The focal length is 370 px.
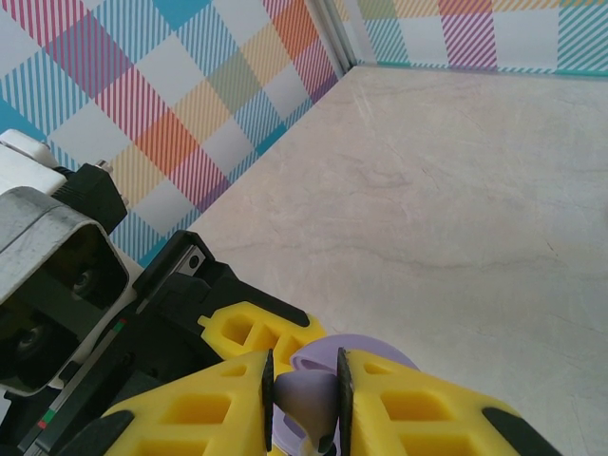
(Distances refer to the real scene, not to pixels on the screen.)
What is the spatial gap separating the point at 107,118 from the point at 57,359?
59.3cm

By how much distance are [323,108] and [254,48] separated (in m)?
0.17

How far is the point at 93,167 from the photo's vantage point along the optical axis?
0.18 metres

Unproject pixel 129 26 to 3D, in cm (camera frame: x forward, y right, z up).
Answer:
(57.6, -26.5, 31.7)

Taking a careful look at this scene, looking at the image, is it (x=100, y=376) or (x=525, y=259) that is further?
(x=525, y=259)

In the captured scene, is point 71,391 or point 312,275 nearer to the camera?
point 71,391

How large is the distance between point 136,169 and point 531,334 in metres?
0.63

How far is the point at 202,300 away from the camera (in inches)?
5.43

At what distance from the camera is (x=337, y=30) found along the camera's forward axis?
78.4 cm

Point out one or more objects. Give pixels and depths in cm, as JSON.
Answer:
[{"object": "lilac earbud", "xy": [306, 400], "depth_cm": 8.5}]

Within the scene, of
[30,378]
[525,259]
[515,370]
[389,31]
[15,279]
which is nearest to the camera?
[15,279]

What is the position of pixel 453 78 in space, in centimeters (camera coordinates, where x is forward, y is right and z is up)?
(61.4, 25.5, 25.0)

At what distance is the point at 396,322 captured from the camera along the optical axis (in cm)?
39.6

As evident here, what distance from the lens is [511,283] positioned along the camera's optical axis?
367 mm

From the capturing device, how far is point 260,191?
26.05 inches

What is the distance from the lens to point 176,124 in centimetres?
67.4

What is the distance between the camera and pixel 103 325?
0.14 meters

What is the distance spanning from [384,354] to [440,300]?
1.001 feet
